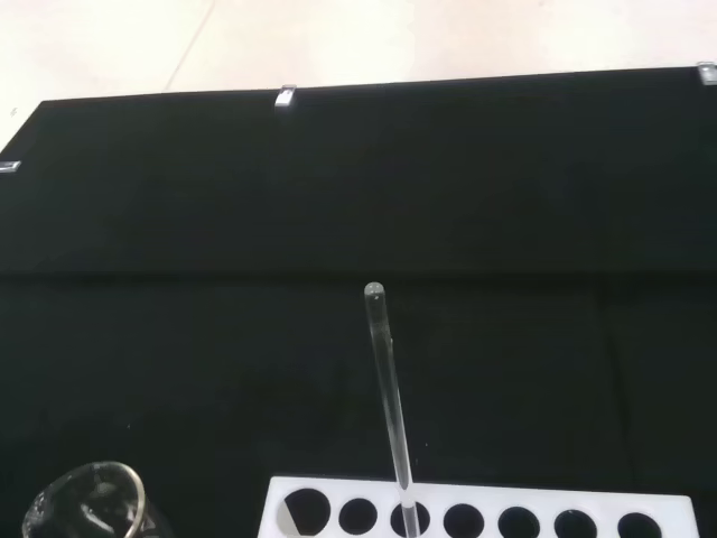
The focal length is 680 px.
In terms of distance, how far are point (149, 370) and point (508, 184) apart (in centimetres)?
38.7

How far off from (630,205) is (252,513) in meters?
0.438

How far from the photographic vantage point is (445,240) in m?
0.649

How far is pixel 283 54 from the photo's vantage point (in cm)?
239.1

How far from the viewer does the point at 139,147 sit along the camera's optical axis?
827 mm

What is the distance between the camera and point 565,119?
764 mm

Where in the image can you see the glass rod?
(389, 398)

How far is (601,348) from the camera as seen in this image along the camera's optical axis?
1.773 feet

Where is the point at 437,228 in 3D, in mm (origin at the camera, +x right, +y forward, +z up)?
(73, 662, 40)

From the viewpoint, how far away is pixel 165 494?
1.629 ft

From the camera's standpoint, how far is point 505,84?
0.829 m

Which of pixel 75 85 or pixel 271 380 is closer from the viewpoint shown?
pixel 271 380

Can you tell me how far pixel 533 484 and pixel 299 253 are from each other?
1.007 feet

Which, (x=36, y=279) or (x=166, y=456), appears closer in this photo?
(x=166, y=456)

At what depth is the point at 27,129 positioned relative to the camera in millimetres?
888

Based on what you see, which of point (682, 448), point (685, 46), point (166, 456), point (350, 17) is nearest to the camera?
point (682, 448)

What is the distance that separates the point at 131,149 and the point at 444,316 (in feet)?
1.513

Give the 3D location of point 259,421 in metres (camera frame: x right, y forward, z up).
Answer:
(-0.079, 0.530, -0.118)
